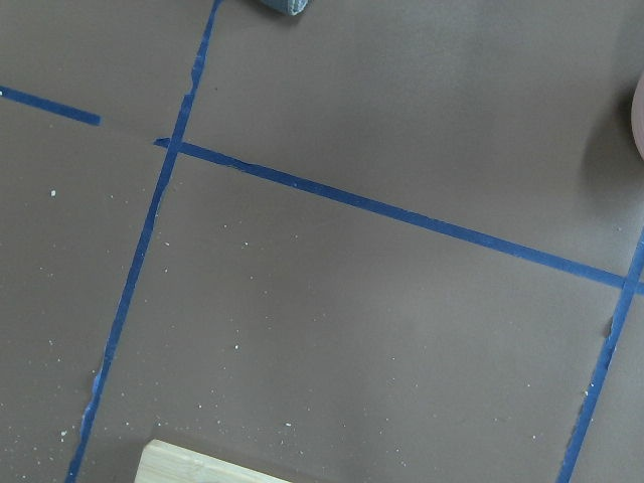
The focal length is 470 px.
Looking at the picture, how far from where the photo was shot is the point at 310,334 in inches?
15.92

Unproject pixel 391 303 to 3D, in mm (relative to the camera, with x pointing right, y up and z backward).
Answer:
(59, -54, -398)

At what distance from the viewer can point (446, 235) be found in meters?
0.393

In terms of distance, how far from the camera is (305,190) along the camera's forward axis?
15.86 inches

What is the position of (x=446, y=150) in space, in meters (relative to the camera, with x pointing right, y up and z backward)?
(0.104, 0.076, -0.393)

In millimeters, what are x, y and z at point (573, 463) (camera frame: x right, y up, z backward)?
(209, -187, -387)

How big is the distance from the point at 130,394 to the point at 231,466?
0.112 m

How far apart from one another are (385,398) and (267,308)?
0.128 m

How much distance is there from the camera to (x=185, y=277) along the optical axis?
0.413m

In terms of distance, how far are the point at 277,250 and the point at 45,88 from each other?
258 mm

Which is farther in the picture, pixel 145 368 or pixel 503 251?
pixel 145 368

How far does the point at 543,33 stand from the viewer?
0.386 m

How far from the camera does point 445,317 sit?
0.394 metres

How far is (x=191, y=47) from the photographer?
0.410 meters

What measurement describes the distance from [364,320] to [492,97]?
21.7 cm

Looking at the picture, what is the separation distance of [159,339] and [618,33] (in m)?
0.469

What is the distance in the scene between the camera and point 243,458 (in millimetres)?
409

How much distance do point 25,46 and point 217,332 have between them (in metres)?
0.314

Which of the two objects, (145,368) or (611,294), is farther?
(145,368)

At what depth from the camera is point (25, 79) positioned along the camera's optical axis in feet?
1.387
